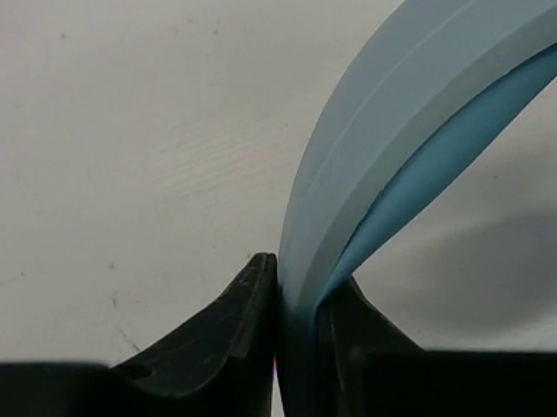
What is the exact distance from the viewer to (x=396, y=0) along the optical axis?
337 millimetres

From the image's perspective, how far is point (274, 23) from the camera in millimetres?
350

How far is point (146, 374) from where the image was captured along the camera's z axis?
72mm

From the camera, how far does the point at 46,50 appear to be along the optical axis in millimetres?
375

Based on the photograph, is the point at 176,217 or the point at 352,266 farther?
the point at 176,217

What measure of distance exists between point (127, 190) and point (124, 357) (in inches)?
4.31

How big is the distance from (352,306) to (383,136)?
0.032 m

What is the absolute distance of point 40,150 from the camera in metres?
0.378

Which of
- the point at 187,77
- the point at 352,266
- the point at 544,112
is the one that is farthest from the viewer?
the point at 187,77

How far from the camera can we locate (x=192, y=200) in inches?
14.26

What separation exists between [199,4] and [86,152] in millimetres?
120

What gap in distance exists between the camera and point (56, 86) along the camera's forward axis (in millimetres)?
375

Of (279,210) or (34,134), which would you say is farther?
(34,134)

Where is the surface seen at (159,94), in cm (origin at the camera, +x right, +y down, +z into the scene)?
(-7.6, -7.3, 36.4)

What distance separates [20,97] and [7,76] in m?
0.017

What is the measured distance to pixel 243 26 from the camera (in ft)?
1.159

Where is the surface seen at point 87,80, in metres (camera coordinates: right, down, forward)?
(-0.123, -0.083, 0.371)
